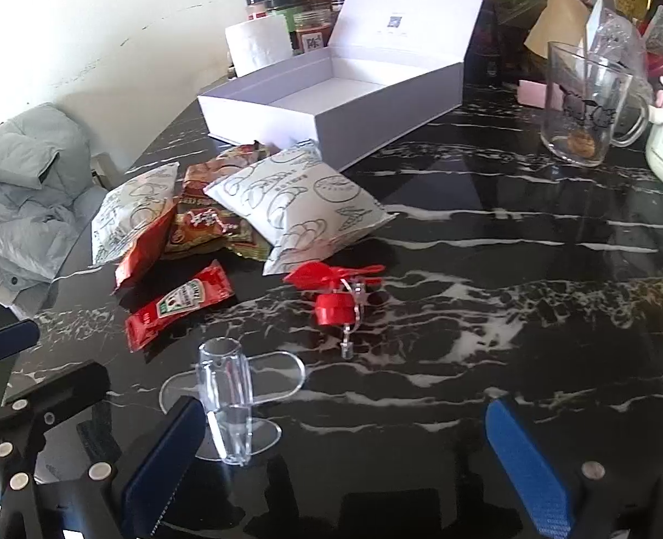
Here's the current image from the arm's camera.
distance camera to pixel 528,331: 0.155 metres
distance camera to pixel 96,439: 0.148 metres
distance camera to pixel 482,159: 0.267 metres
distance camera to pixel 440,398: 0.142 metres
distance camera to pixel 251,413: 0.151 metres
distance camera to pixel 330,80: 0.459 metres
